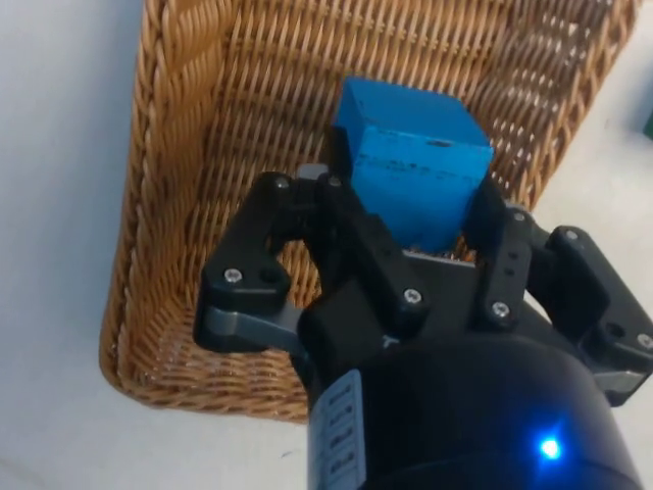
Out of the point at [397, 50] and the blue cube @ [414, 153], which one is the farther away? the point at [397, 50]
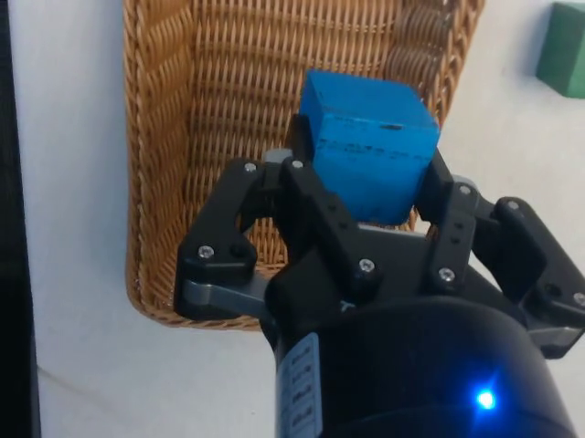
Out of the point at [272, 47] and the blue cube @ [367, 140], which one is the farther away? the point at [272, 47]
